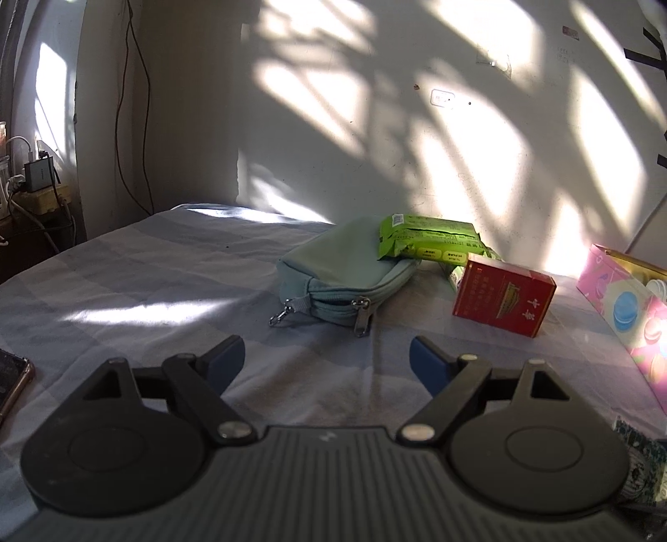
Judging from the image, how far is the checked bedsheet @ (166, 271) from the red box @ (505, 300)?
around 0.330 m
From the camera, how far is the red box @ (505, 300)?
around 0.242 m
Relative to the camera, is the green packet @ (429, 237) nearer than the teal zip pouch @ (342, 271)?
no
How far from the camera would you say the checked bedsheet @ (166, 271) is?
around 0.295 m
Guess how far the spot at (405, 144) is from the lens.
around 0.412 m
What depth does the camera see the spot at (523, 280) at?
around 0.229 m
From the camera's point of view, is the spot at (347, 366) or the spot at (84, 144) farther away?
the spot at (84, 144)
